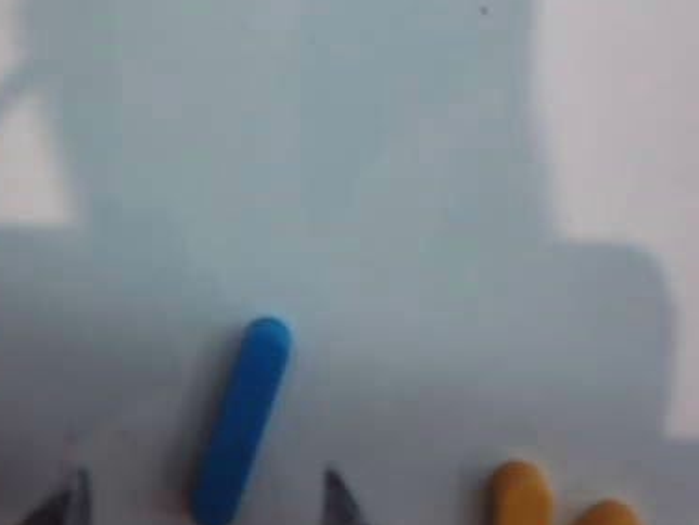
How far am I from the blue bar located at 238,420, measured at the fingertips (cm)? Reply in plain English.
Measured from the fingertips, the blue bar located at 238,420 is 2.5 cm away.
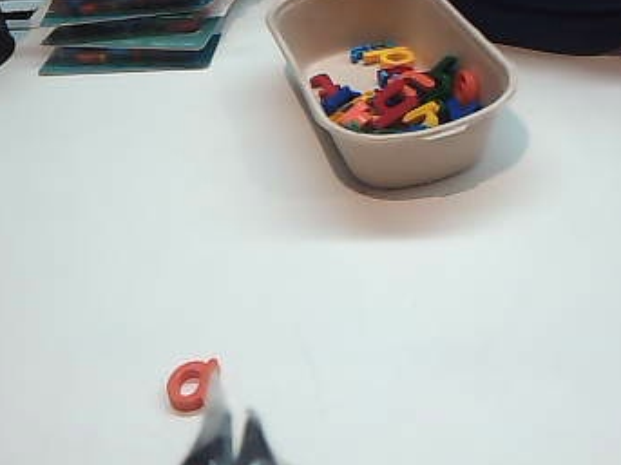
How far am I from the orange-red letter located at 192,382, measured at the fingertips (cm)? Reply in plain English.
Measured from the fingertips, the orange-red letter located at 192,382 is 28.1 cm away.
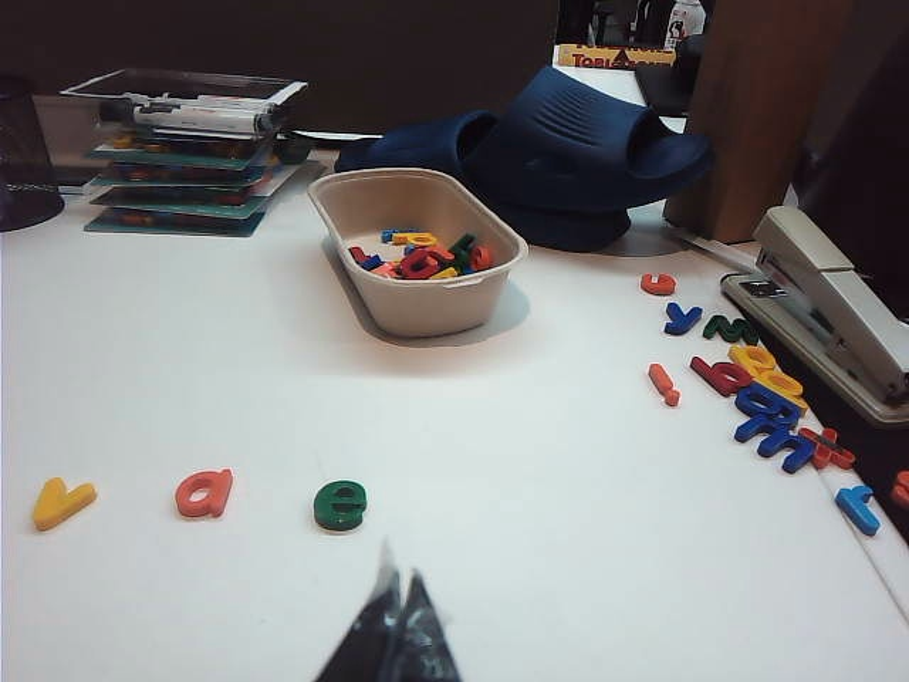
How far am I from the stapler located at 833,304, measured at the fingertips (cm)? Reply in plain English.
Measured from the fingertips, the stapler located at 833,304 is 35.8 cm away.
